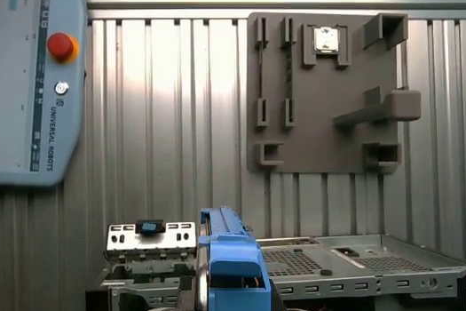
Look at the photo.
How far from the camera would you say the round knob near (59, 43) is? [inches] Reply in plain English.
In camera coordinates, the round knob near (59, 43) has a depth of 16.5 in.
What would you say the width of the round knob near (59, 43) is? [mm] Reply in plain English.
A gripper closing on the round knob near (59, 43) needs an opening of about 31 mm.
